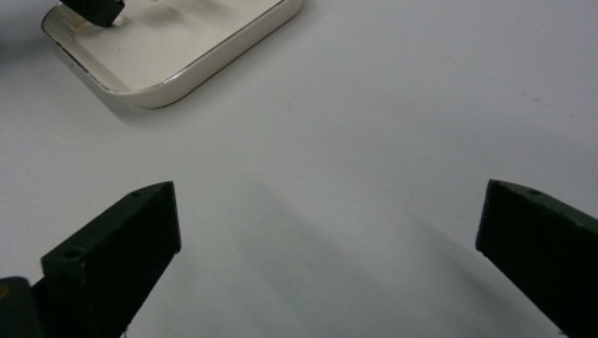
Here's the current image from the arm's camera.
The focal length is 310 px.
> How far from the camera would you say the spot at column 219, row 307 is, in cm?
10.9 centimeters.
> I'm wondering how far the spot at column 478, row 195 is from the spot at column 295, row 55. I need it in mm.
125 millimeters.
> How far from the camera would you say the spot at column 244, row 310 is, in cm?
10.8 centimeters.
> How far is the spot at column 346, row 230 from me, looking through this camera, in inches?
4.7 inches.
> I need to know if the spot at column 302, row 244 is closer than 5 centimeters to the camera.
Nope.
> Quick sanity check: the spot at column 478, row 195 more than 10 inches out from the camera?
Nope.
